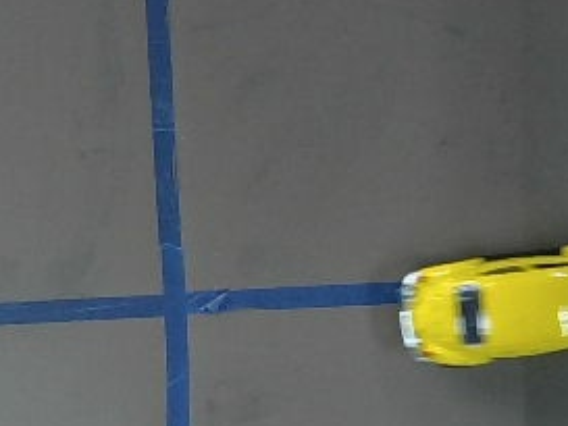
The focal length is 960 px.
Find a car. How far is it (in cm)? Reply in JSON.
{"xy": [475, 312], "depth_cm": 40.8}
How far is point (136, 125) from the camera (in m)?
0.42
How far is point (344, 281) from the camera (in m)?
0.44
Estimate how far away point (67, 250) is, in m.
0.43
